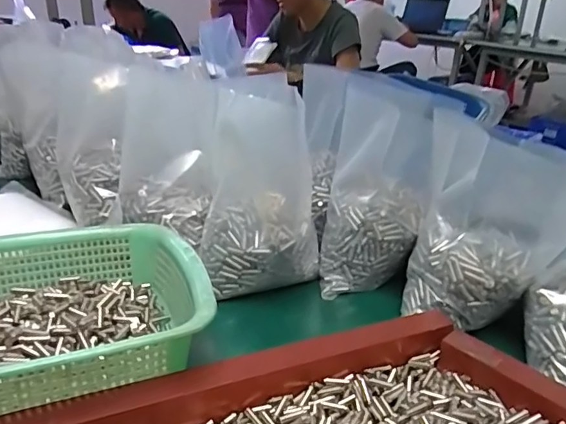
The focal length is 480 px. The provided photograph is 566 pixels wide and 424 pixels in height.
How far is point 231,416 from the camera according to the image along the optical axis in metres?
0.36

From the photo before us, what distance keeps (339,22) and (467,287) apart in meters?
1.15

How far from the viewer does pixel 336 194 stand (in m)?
0.56

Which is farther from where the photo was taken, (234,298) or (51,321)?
(234,298)

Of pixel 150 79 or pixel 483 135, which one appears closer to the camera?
pixel 483 135

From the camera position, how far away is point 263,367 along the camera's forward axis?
372 millimetres

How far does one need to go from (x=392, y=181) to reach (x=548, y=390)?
0.896 ft

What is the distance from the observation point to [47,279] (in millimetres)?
491

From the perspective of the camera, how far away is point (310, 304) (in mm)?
549

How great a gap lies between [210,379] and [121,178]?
367 mm

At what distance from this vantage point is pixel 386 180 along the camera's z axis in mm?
555

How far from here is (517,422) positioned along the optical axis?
1.152 feet

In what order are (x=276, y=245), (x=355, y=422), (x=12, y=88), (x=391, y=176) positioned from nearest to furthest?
(x=355, y=422) → (x=276, y=245) → (x=391, y=176) → (x=12, y=88)

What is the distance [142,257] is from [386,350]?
0.27 metres

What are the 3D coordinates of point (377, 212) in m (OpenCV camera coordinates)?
(0.104, 0.001, 0.526)

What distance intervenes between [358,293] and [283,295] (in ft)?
0.28

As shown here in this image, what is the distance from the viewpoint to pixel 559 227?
1.331 feet

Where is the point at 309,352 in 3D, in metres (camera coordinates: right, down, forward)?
(0.022, 0.116, 0.392)

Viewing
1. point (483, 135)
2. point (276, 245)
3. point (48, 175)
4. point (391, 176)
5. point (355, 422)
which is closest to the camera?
point (355, 422)

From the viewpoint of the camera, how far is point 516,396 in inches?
14.62

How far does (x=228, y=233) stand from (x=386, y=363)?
7.92 inches

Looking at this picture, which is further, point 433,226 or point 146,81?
point 146,81

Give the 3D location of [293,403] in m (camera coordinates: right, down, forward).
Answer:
(0.008, 0.152, 0.378)
